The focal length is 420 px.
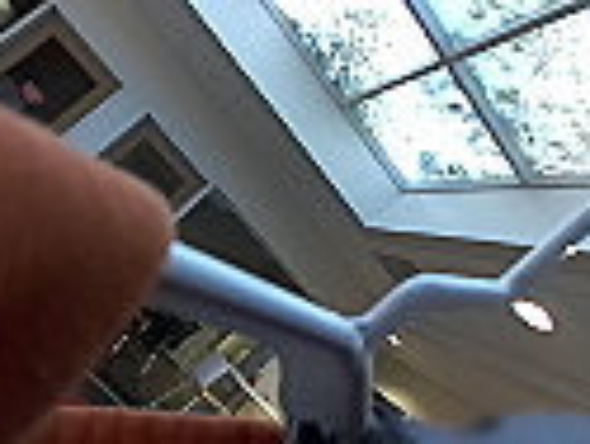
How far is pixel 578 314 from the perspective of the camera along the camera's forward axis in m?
2.354

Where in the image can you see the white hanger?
(271, 323)

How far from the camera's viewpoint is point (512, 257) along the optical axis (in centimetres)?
239.6

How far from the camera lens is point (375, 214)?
11.319 ft

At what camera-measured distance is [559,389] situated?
2.807m
